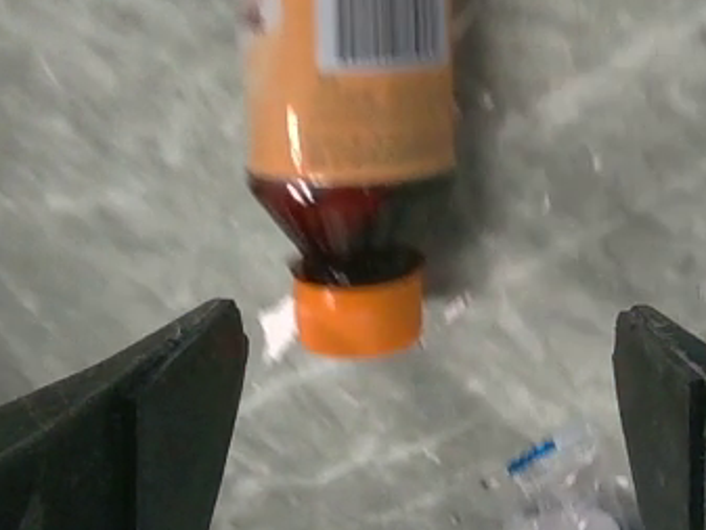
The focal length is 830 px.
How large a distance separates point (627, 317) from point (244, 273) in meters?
0.126

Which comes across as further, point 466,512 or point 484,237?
point 466,512

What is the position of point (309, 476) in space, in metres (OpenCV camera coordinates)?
(-0.012, 0.060, 0.240)

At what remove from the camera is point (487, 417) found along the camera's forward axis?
0.205 m

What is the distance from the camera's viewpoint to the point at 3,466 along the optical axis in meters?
0.080

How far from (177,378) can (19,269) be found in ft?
0.604

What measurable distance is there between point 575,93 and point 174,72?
4.35 inches

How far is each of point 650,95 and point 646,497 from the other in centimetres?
8.6

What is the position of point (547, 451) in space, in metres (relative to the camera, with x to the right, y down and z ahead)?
(0.047, 0.045, 0.196)

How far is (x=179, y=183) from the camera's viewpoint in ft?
0.772

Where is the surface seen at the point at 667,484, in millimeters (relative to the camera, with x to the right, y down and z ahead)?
(40, 28, 103)

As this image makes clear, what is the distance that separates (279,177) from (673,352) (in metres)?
0.084

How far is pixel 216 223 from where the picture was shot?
232mm

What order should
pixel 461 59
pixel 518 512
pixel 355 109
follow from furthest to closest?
1. pixel 518 512
2. pixel 461 59
3. pixel 355 109

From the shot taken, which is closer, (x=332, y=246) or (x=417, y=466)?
(x=332, y=246)

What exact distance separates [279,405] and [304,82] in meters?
0.112

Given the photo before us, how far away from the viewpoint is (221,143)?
0.224 metres

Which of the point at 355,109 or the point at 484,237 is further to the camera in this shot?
the point at 484,237

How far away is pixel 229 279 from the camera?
0.236 metres

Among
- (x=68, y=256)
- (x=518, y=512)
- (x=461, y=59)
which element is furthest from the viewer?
(x=68, y=256)

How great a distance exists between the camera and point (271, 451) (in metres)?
0.245

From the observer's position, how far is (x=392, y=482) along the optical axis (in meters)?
0.225

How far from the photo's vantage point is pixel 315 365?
8.98 inches
